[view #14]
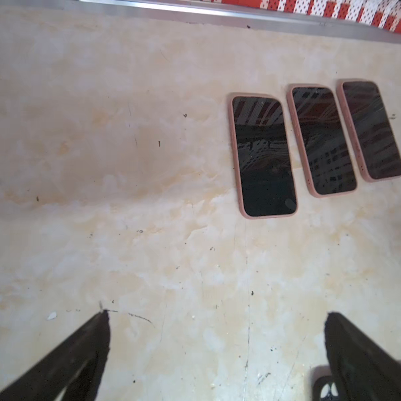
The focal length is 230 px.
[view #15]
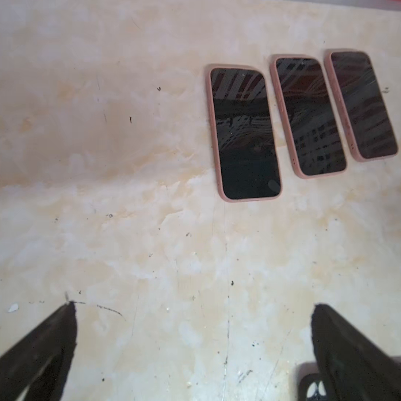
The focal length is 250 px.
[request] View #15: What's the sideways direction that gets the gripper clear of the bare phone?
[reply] Left.
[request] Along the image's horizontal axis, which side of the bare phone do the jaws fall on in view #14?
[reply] Left.
